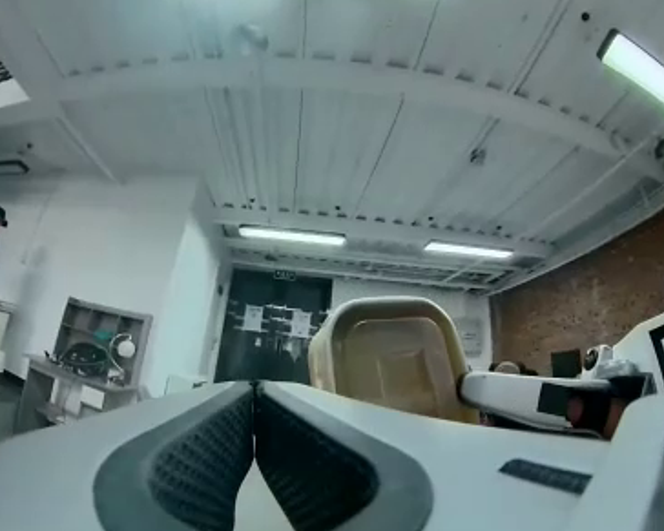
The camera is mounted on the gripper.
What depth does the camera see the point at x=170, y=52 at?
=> 1.42 m
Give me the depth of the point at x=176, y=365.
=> 2.61 m
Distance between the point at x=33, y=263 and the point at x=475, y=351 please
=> 7.40 m
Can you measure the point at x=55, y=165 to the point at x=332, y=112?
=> 3.68 m
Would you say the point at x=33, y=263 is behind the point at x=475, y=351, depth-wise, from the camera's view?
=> no
